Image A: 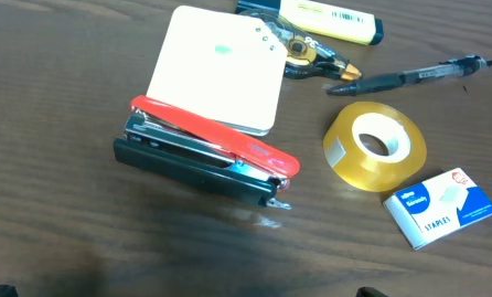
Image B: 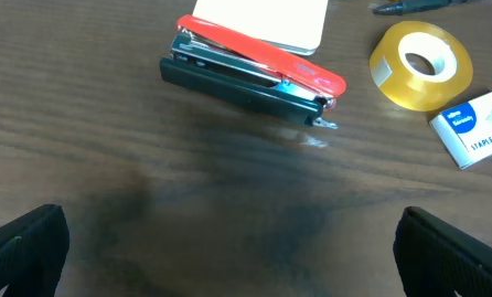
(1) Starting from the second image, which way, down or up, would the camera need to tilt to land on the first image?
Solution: Up.
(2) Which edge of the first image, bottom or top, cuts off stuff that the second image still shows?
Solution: Bottom.
